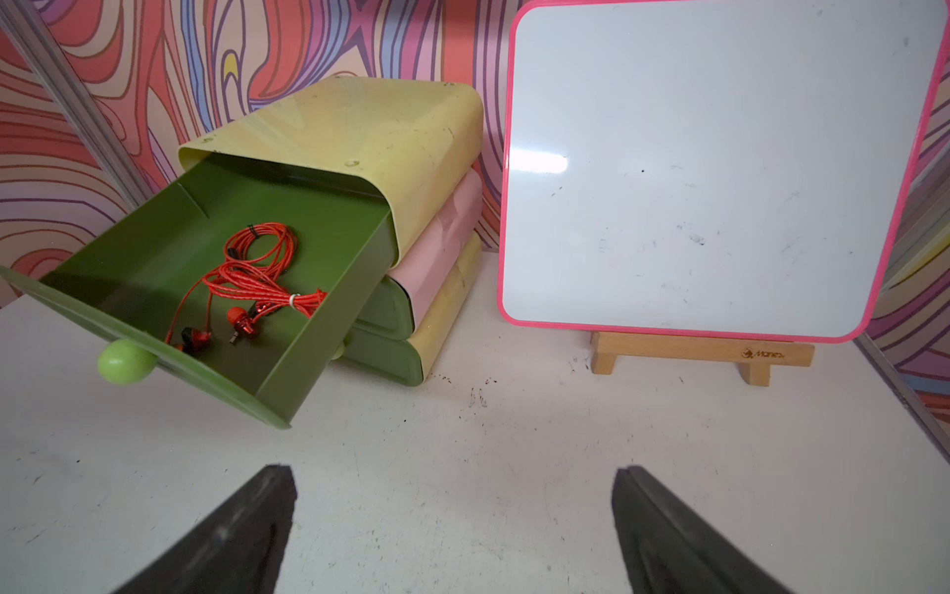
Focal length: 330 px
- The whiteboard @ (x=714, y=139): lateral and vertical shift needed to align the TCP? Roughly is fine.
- right: 9 inches, up: 3 inches
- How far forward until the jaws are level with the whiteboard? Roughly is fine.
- 11 inches
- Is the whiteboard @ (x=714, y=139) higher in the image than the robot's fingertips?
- yes
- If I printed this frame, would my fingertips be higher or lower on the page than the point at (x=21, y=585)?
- higher
